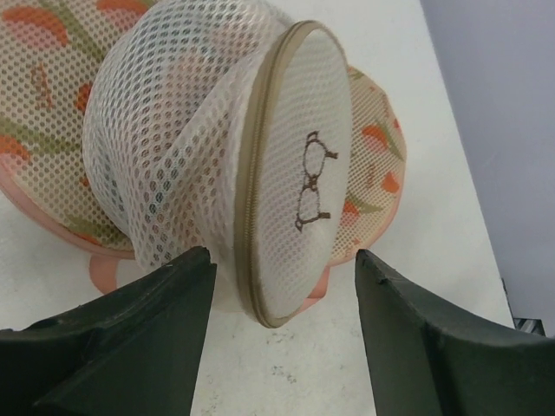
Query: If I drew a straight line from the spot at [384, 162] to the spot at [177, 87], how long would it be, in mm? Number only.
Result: 216
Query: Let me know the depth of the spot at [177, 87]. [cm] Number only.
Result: 15.4
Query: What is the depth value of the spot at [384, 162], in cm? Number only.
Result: 32.3
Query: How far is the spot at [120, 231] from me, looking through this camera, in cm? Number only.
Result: 21.5
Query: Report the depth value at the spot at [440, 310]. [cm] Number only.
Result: 8.2
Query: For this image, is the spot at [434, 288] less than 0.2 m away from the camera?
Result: No
